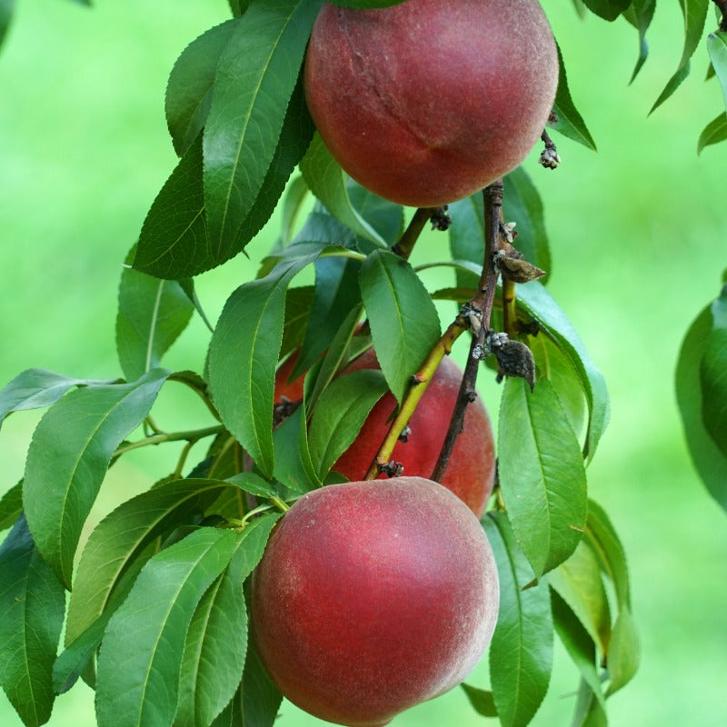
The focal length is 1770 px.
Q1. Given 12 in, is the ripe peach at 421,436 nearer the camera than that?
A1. no

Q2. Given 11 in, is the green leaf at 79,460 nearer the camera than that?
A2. no

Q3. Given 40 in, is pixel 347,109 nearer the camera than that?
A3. yes

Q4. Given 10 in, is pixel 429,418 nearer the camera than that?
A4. no

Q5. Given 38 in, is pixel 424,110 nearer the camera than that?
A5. yes

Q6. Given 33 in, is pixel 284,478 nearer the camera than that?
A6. yes

